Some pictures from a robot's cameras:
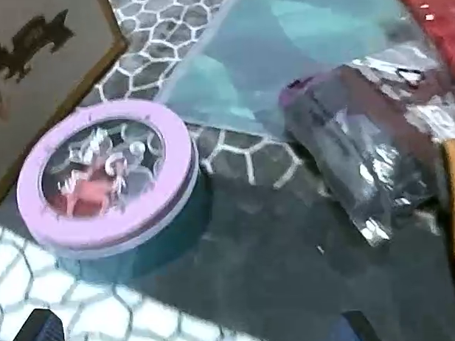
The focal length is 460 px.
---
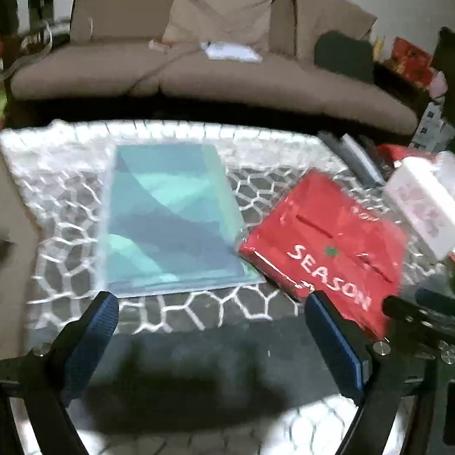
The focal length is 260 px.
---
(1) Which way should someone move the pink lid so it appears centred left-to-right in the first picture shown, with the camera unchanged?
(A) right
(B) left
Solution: A
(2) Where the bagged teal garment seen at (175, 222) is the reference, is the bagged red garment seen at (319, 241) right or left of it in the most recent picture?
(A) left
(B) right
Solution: B
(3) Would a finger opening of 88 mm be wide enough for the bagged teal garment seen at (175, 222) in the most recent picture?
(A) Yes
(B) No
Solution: B
